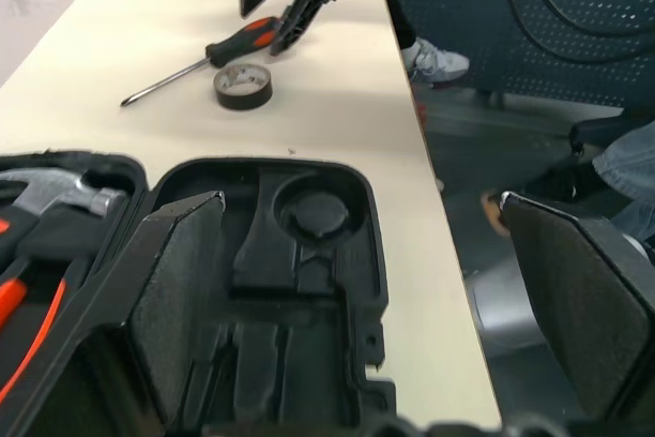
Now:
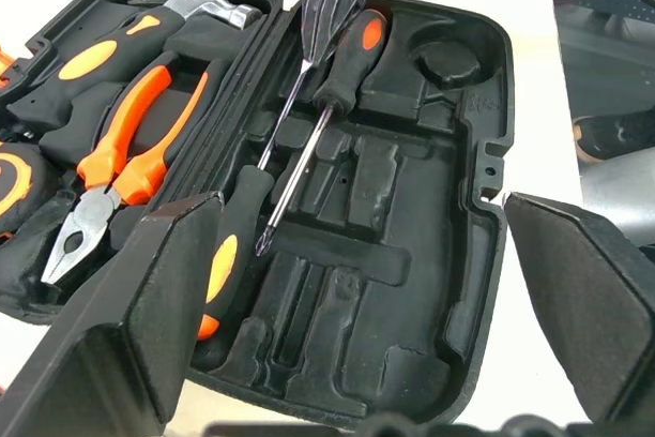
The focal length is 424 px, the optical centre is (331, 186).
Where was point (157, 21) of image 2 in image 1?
[6, 225]
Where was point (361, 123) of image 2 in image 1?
[242, 299]
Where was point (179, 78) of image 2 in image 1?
[33, 290]
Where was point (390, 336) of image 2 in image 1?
out of view
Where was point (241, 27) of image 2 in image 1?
[103, 215]
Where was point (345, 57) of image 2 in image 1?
hidden
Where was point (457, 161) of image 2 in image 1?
[342, 324]
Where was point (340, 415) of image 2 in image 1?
out of view
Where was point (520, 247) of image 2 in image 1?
on the gripper
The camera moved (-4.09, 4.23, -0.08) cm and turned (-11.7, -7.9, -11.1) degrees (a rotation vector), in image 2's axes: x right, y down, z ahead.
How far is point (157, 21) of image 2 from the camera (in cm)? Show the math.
In image 1: (6, 225)
Lens distortion: small
Corrected for the turn = (6, 225) rotated by (11.7, 7.9, 11.1) degrees = (93, 85)
Disparity in x = 93 - 157 = -64 px
Pixels from centre = 93 - 331 = -238 px
Depth = (focal length × move right - pixels from centre × move ahead) / disparity = (424 × (-4.09) - (-238) × (-0.08)) / (-64) = (-1734.16 - 19.04) / (-64) = -1753.2 / (-64) = 27.4 cm
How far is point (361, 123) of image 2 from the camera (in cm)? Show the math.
In image 1: (242, 299)
Lens distortion: small
Corrected for the turn = (242, 299) rotated by (11.7, 7.9, 11.1) degrees = (292, 196)
Disparity in y = 196 - 123 = 73 px
Pixels from centre = 196 - 186 = 10 px
Depth = (focal length × move down - pixels from centre × move ahead) / disparity = (424 × 4.23 - 10 × (-0.08)) / 73 = (1793.52 - (-0.8)) / 73 = 1794.32 / 73 = 24.6 cm
